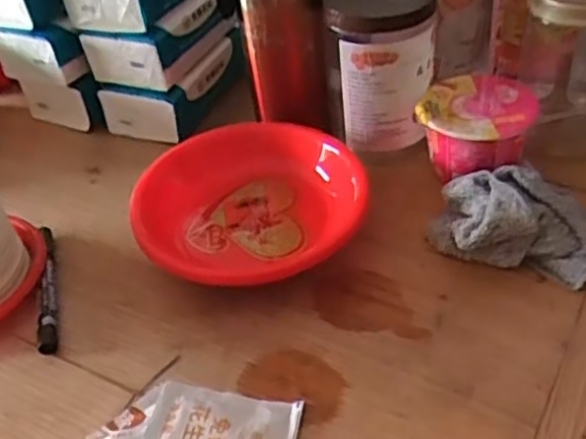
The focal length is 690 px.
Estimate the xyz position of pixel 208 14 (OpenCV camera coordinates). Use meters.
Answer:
(-0.081, -0.197, 0.670)

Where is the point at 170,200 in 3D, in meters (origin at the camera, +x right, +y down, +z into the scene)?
(-0.103, -0.016, 0.588)

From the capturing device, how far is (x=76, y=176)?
0.687 m

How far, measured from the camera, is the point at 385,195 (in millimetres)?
620

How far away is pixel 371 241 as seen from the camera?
1.877 feet

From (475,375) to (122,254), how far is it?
30.7 cm

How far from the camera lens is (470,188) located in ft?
1.818

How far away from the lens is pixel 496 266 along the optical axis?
0.539m

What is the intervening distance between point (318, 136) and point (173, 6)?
194 mm

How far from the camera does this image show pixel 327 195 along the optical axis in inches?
22.85

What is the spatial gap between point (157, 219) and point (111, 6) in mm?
214

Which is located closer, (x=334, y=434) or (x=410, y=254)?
(x=334, y=434)

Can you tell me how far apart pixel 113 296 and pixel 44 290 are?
5.3cm

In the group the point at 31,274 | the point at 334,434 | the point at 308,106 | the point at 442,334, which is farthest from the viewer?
the point at 308,106

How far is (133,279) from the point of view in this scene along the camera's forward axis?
57.5cm

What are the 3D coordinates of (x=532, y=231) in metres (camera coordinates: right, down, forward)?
(0.181, 0.009, 0.519)

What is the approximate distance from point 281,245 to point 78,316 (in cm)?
16.9

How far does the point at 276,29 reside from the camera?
1.970 feet

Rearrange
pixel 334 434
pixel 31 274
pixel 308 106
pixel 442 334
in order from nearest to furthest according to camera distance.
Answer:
pixel 334 434, pixel 442 334, pixel 31 274, pixel 308 106

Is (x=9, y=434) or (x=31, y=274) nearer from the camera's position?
(x=9, y=434)

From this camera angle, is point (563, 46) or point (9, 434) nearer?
point (9, 434)

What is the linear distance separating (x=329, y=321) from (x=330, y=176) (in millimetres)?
136

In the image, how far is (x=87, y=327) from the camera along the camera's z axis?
0.541 meters
